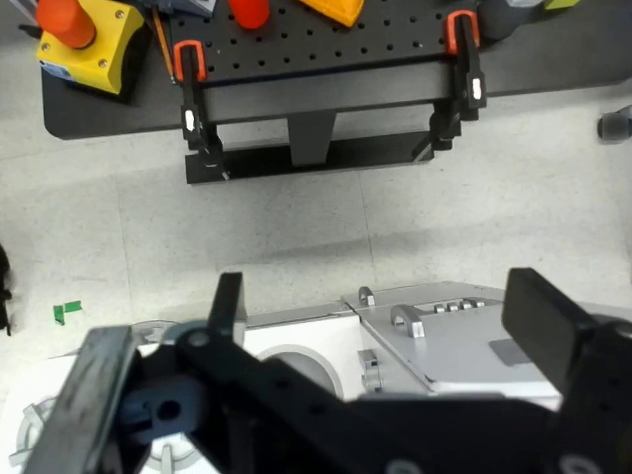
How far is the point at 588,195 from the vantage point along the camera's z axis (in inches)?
49.13

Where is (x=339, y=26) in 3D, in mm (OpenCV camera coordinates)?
(23, -210, 484)

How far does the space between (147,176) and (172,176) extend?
6.5 centimetres

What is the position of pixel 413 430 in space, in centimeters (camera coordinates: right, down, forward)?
(1.8, 3.5, 8.9)

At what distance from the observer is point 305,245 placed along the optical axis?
4.015ft

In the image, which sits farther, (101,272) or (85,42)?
(101,272)

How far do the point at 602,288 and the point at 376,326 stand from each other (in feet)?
2.891

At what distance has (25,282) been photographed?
1.199 meters

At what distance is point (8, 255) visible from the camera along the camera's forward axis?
1203 mm

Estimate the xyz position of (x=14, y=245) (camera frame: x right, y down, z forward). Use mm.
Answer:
(-774, 23, 1205)

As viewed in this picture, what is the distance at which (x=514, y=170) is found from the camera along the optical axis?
4.092 ft

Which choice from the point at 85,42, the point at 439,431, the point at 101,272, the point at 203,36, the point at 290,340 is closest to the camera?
the point at 439,431

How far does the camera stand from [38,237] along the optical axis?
1.209 meters

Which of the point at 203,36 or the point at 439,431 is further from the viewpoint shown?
the point at 203,36

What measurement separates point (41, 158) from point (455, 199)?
107.1 cm

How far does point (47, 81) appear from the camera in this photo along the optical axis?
479 mm

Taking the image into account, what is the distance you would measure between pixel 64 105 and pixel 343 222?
32.31 inches

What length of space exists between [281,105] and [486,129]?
904mm

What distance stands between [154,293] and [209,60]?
0.849m

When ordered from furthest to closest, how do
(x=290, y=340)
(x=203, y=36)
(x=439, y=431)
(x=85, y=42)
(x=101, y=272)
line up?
1. (x=101, y=272)
2. (x=290, y=340)
3. (x=203, y=36)
4. (x=85, y=42)
5. (x=439, y=431)

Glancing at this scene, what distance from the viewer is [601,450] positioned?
78mm

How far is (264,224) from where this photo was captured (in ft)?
4.019
